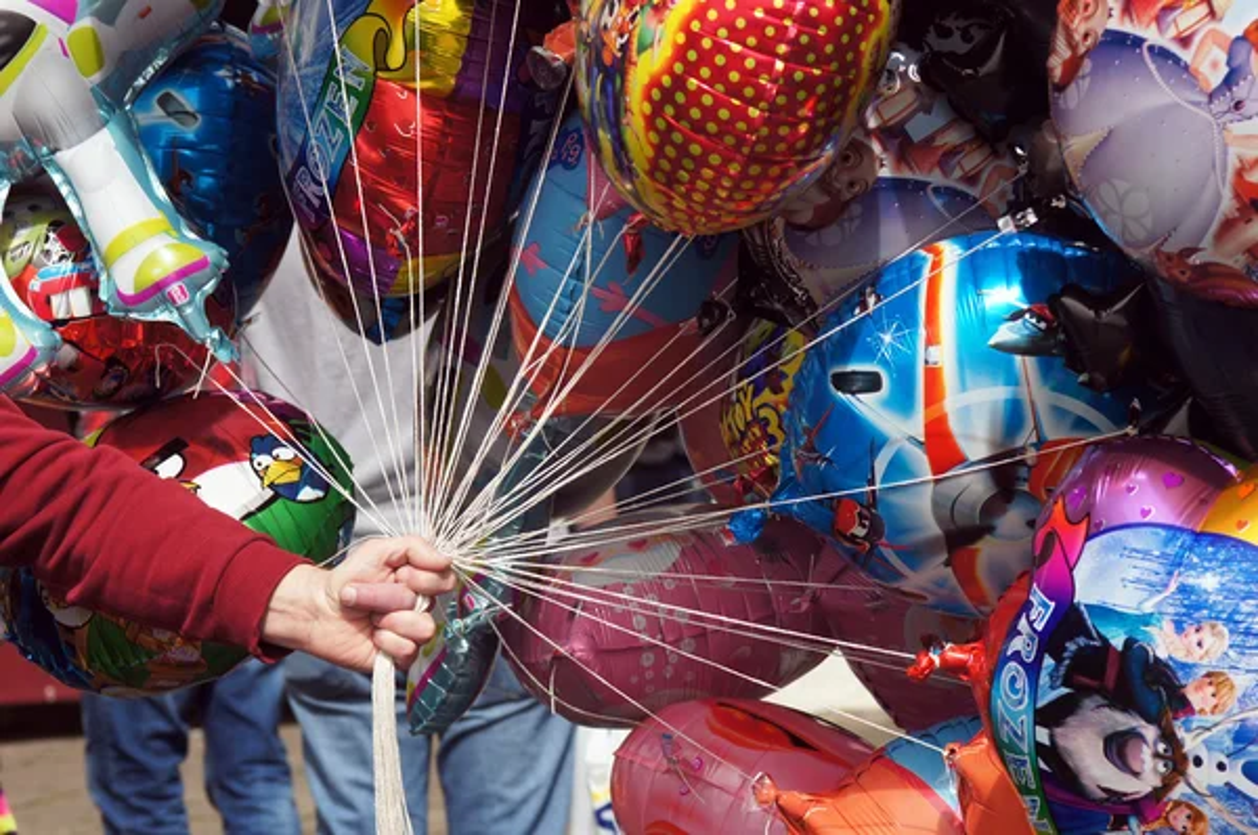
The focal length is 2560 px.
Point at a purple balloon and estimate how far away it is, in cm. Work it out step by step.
Position in the image: (1143, 483)
Edges: (1045, 506), (1235, 473)
Size in the image = sqrt((1235 - 1045)^2 + (506 - 473)^2) = 193 px
Actual size: about 19.2 cm
Depth = focal length * actual size / size in the image = 2560 * 19.2 / 193 = 254.7 cm
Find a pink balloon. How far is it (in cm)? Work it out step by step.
Position in the image: (665, 624)
Edges: (510, 657), (812, 590)
Size in the image = sqrt((812 - 510)^2 + (657 - 590)^2) = 309 px
Actual size: about 39.5 cm
Depth = focal length * actual size / size in the image = 2560 * 39.5 / 309 = 327.2 cm
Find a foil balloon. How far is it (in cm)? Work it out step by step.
Position in the image: (959, 410)
Edges: (841, 548), (1089, 250)
Size in the image = sqrt((1089 - 841)^2 + (548 - 250)^2) = 388 px
Actual size: about 41.7 cm
Depth = focal length * actual size / size in the image = 2560 * 41.7 / 388 = 275.1 cm
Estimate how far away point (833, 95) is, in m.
2.684
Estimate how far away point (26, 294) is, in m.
3.221
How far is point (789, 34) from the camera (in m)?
2.630
